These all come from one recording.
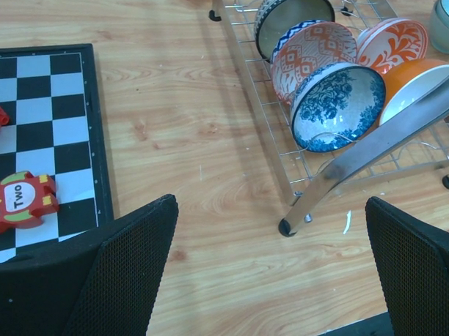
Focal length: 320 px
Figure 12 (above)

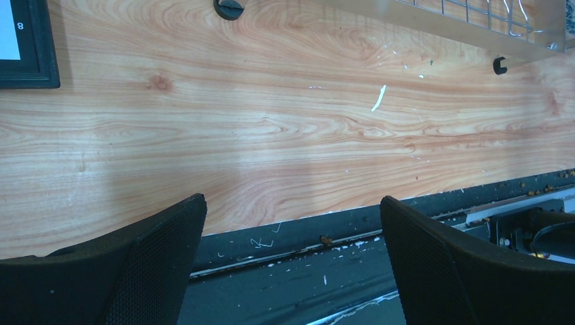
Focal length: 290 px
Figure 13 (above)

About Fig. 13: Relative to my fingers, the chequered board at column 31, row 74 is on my left.
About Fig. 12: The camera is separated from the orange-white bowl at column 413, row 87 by 0.363 meters.
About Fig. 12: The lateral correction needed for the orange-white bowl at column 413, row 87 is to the right.
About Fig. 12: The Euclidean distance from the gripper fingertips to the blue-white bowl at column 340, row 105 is 0.292 meters.
